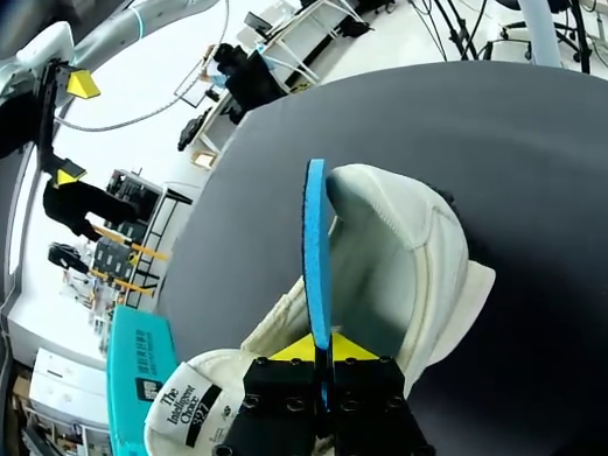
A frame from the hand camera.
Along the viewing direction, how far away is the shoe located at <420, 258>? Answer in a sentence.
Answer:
It's about 0.091 metres away.
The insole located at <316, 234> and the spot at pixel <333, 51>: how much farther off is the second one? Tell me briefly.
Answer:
Roughly 2.711 metres farther from the camera.
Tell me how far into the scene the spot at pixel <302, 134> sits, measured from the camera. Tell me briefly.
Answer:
Somewhere near 0.413 metres.
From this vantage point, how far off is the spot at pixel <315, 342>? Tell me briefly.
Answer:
Around 0.095 metres.
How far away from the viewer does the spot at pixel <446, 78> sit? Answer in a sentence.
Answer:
It's about 0.231 metres away.
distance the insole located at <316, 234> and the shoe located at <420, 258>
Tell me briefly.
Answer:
Around 0.043 metres.
